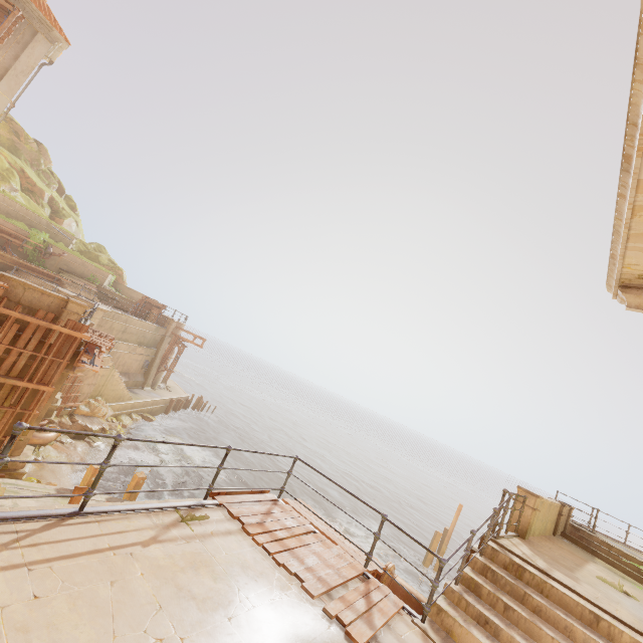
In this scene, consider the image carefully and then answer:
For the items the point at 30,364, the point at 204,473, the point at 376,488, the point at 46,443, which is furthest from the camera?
the point at 376,488

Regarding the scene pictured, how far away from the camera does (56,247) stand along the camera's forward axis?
82.8 ft

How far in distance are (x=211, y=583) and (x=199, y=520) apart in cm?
126

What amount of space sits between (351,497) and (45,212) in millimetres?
42649

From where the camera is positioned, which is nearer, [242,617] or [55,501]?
[242,617]

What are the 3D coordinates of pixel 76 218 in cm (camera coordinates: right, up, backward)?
(-2846, 1198, -3741)

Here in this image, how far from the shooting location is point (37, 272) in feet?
73.7

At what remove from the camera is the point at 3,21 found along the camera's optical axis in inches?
594

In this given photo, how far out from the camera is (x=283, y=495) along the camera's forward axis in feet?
89.8

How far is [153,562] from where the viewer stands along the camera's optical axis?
3746 millimetres

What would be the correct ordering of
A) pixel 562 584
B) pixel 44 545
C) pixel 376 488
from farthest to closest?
1. pixel 376 488
2. pixel 562 584
3. pixel 44 545

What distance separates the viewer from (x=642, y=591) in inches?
352

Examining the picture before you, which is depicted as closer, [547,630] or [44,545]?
[44,545]

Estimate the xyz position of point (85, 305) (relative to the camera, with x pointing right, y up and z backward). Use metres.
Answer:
(-7.80, 0.52, -10.65)

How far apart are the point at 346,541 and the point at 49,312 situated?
34.9 ft

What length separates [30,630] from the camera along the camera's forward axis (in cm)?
252

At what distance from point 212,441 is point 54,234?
23118 mm

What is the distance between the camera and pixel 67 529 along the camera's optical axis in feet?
12.0

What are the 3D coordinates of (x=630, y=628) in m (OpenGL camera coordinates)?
(5.10, -5.07, -5.31)

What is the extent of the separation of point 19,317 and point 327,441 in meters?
61.3

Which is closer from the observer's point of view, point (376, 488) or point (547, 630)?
point (547, 630)

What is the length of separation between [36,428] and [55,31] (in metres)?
24.0

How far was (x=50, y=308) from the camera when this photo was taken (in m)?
10.1
